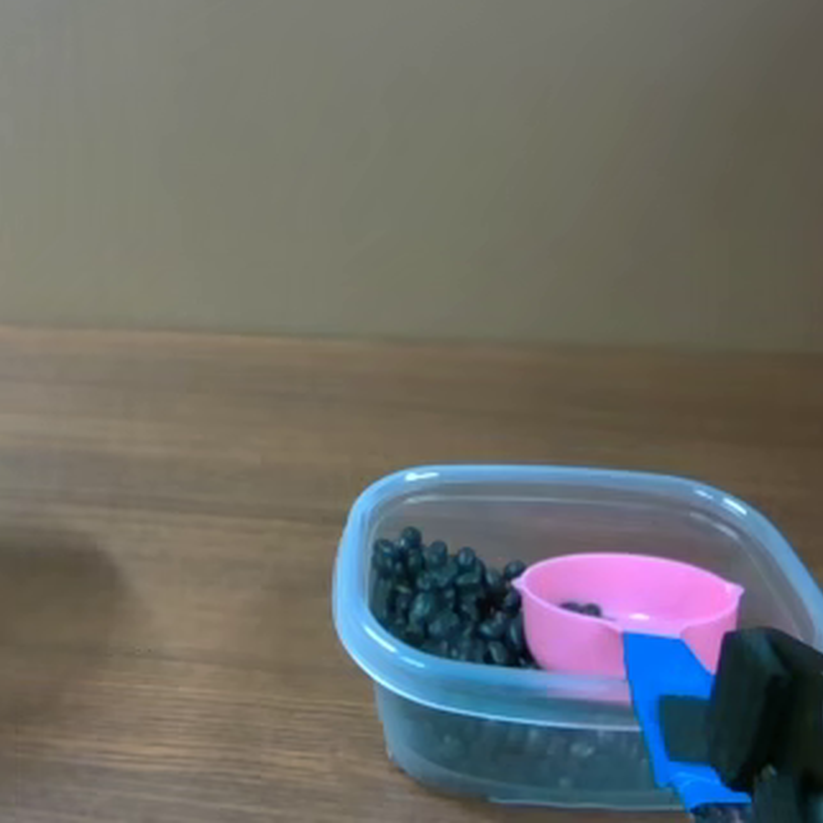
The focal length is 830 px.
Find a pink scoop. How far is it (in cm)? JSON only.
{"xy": [663, 596], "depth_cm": 31.6}
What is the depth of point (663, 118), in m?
0.56
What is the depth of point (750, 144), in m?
0.56
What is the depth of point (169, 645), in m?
0.35
